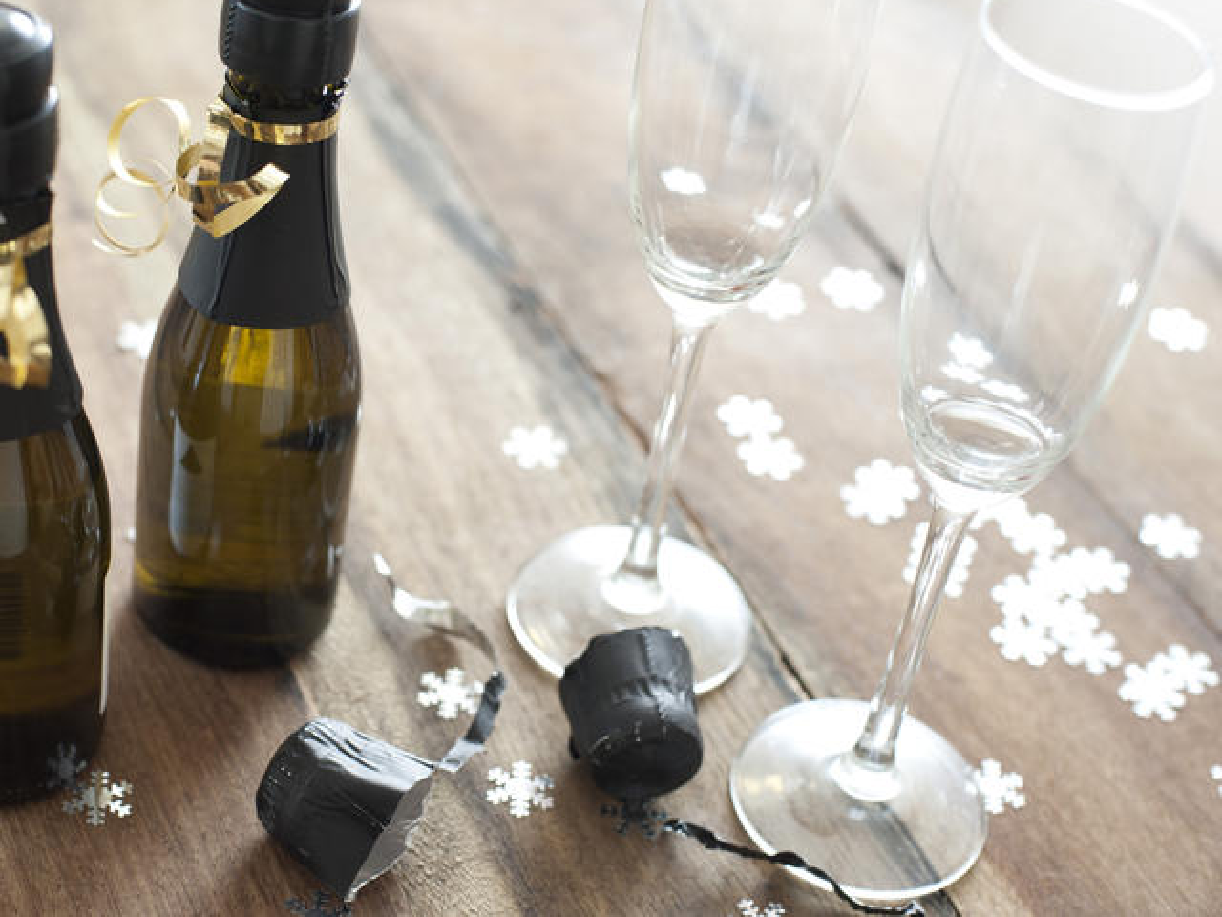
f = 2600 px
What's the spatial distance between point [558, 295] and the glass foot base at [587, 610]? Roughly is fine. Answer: ~15 centimeters
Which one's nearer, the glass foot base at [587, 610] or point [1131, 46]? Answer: Point [1131, 46]
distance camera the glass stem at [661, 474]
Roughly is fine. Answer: ~72 centimeters
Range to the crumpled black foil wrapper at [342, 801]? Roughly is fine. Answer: ~63 centimeters
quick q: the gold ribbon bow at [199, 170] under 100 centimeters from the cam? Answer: Yes
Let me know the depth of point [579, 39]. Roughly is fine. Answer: ~99 centimeters
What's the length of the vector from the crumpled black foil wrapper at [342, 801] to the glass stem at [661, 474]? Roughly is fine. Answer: ~15 centimeters
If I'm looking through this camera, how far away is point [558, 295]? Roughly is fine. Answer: ~85 centimeters
